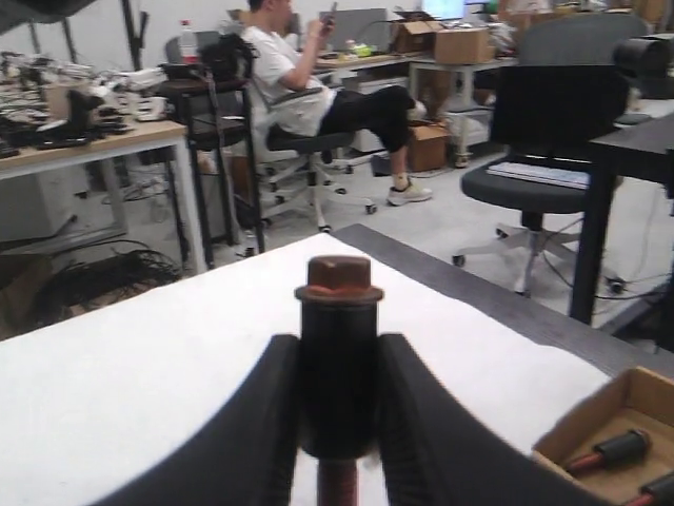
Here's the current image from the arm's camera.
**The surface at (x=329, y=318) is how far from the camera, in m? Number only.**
0.108

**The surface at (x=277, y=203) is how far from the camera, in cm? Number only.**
300.5

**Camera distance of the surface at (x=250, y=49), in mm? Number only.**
2065

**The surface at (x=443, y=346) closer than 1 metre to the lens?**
yes

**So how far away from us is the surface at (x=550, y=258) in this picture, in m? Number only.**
2.238

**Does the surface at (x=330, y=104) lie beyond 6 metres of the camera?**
no

